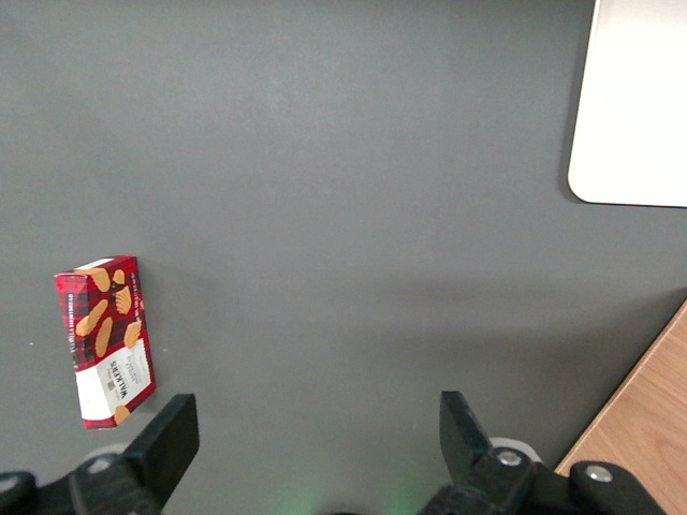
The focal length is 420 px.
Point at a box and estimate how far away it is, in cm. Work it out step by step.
Location: (101, 299)
Edges: (94, 262), (125, 419)
Span in the image = √((125 − 94)² + (419 − 262)²) = 160 px
Actual span ≈ 21.6 cm
Depth = focal length × actual span / span in the image = 420 × 21.6 / 160 = 56.7 cm
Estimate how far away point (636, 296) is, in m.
0.553
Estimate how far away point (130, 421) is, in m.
0.656
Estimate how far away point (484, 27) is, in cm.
48.9
